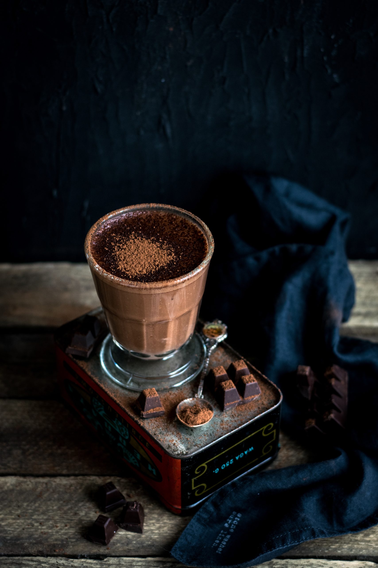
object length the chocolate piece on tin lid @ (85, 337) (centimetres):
3.1
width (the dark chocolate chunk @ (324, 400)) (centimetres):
3.1
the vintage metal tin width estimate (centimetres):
11.0
